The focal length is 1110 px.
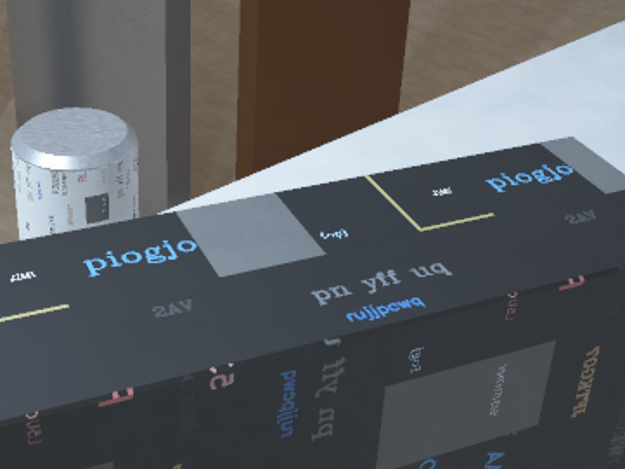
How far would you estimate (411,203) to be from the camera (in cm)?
26.9

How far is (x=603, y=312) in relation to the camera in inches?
10.09

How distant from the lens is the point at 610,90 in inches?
33.94

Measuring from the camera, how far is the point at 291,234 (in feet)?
0.835

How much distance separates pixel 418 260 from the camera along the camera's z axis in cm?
24.9

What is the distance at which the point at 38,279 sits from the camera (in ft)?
0.768

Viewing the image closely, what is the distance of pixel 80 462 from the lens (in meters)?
0.210

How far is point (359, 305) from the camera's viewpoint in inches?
9.18

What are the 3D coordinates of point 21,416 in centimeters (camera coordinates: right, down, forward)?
(-5.2, 3.2, 19.9)

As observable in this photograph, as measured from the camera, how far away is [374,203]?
0.881ft
